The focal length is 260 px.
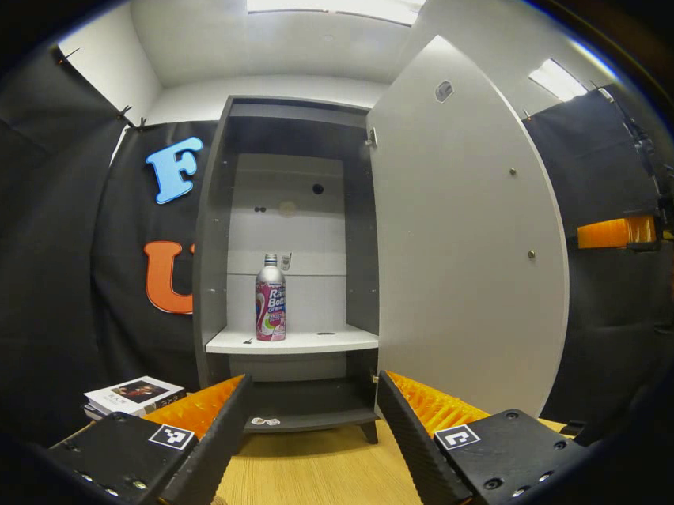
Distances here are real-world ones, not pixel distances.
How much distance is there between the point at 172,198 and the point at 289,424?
95.0 cm

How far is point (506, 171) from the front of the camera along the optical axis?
0.719 feet

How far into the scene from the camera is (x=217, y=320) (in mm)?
504

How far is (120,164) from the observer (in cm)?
74.1

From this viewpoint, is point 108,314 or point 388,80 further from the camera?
point 388,80

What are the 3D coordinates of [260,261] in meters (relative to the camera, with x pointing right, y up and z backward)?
(-0.209, -0.029, -0.672)

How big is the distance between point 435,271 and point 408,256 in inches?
2.77

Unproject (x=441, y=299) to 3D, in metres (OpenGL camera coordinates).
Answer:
(0.143, -0.072, -0.317)

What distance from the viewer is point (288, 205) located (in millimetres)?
727

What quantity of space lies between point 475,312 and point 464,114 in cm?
29.2

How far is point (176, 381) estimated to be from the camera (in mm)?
657

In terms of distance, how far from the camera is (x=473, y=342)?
25.2 centimetres

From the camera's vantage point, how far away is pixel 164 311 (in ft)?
2.282

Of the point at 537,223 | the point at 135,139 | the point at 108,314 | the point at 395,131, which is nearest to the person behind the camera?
the point at 537,223

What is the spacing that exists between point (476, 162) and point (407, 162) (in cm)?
16.1

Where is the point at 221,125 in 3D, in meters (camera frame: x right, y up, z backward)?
(-0.241, 0.315, -0.440)

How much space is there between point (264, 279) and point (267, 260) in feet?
0.156

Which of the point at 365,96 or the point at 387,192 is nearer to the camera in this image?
the point at 387,192

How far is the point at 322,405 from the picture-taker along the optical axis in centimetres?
46.5

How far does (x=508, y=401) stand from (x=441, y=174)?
33.8 cm

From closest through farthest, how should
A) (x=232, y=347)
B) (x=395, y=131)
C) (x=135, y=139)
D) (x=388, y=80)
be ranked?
(x=232, y=347) < (x=395, y=131) < (x=135, y=139) < (x=388, y=80)

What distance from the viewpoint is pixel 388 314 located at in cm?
44.3

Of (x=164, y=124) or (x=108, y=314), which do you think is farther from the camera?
(x=164, y=124)
